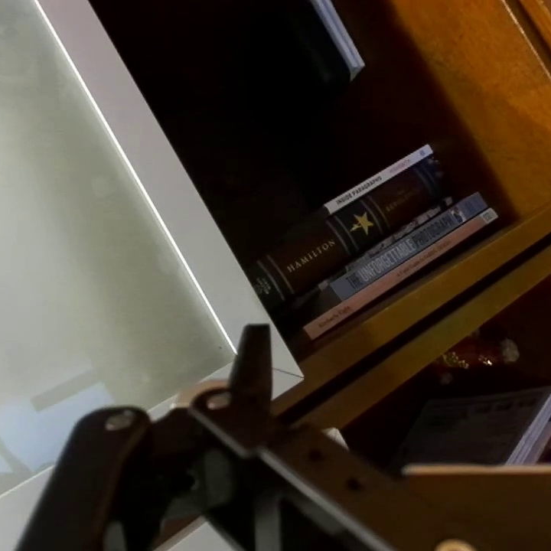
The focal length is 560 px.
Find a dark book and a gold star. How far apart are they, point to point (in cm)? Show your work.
Dark book: at (330, 239), depth ≈ 49.3 cm
Gold star: at (363, 224), depth ≈ 51.4 cm
Difference across the image ≈ 3.5 cm
Depth difference = 51.4 − 49.3 = 2.1 cm
Distance = √(difference across the image² + depth difference²) = √(3.5² + 2.1²) = 4.1 cm
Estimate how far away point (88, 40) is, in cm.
26.0
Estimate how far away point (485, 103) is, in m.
0.519
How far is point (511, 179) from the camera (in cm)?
53.0
